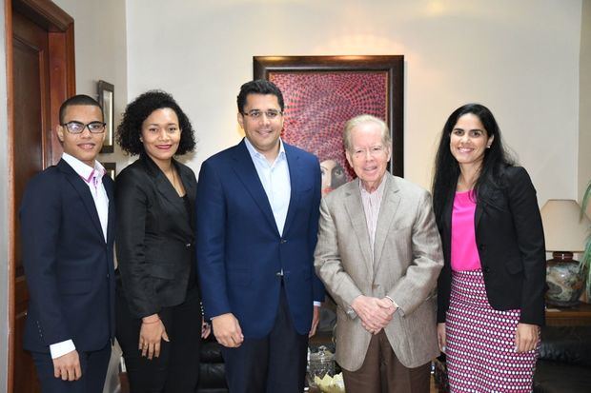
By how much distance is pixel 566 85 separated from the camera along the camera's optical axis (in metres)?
3.99

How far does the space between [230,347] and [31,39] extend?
5.67 ft

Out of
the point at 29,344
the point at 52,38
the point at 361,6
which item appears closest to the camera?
the point at 29,344

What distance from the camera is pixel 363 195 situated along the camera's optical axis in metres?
2.16

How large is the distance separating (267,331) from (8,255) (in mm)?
1053

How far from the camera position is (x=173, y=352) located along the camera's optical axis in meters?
2.30

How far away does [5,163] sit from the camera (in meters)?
2.13

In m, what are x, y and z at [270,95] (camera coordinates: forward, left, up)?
(2.20, 0.10, 0.40)

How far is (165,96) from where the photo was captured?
2.35m

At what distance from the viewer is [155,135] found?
2268mm

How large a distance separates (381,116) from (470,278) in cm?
208

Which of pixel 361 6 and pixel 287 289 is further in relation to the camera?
pixel 361 6

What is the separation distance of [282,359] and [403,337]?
50 centimetres

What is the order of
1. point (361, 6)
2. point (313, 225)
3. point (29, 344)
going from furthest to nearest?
point (361, 6)
point (313, 225)
point (29, 344)

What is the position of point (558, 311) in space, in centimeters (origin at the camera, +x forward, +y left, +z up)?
(354, -169, -74)

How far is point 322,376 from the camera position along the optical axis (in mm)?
2887

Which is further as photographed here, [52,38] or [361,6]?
[361,6]

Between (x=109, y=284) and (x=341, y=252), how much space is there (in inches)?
34.7

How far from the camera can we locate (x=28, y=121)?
2564 millimetres

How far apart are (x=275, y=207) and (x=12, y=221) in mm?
1026

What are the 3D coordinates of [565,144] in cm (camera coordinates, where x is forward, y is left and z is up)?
(402, -197, 38)

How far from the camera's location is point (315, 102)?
396cm

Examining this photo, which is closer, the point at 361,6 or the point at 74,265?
the point at 74,265
